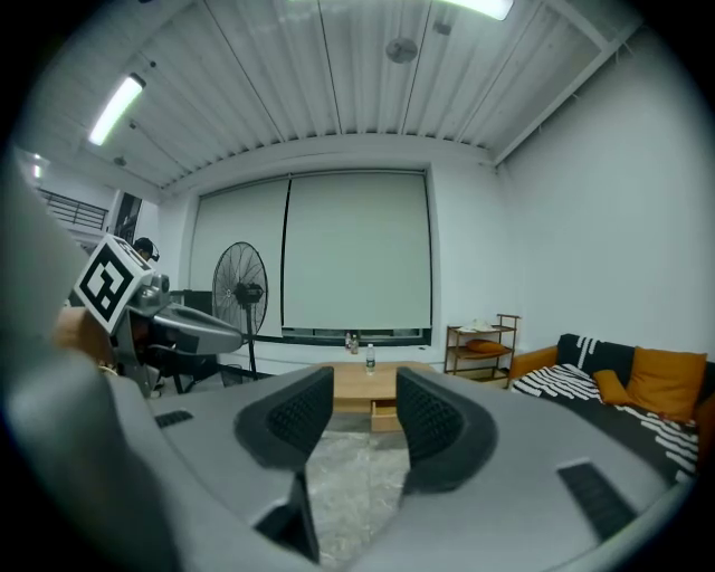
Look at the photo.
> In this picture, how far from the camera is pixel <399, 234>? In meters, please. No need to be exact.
1.94 m
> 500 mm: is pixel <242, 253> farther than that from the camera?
yep
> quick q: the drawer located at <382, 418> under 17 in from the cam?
nope
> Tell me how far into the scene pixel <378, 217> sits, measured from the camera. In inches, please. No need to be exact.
77 in
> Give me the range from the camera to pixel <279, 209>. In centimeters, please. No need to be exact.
198 cm
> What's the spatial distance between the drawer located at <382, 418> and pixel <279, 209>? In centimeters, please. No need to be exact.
241 cm
